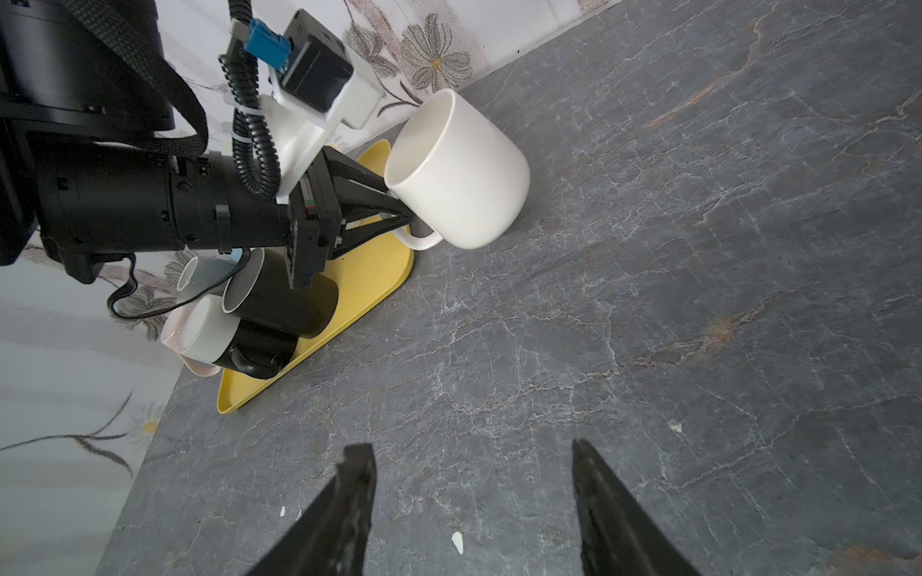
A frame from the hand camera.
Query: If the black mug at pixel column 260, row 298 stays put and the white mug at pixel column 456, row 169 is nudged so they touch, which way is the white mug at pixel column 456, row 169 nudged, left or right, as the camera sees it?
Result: left
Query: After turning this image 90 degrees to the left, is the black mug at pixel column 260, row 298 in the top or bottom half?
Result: bottom
